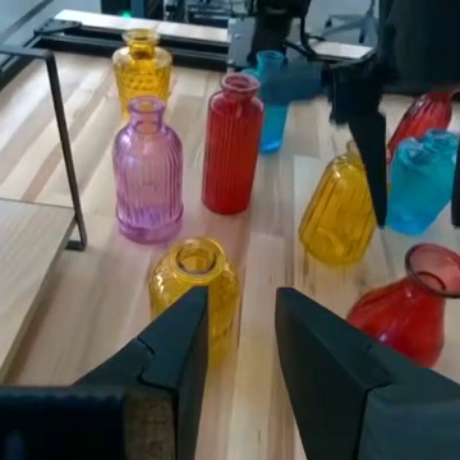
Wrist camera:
Operator: The red vase @ (395, 313) would linger in the frame longest under a pan in which direction, right or left?
(A) right (B) left
Robot: A
Operator: To slide the red vase @ (395, 313) to the nearest side edge of the photo, which way should it move, left or right?
(A) right (B) left
Robot: A
Operator: If a scanner read this picture from top to bottom, which of the red vase @ (395, 313) or the tall lilac vase @ (148, 142) would get scanned first?
(A) the tall lilac vase (B) the red vase
Robot: A
